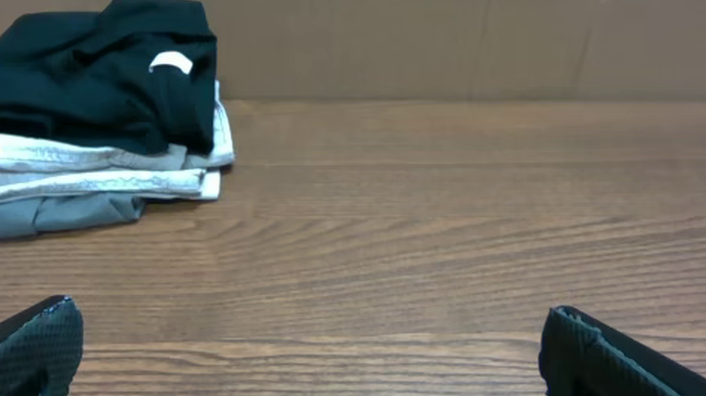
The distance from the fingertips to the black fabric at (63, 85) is three hundred eighty-three millimetres.
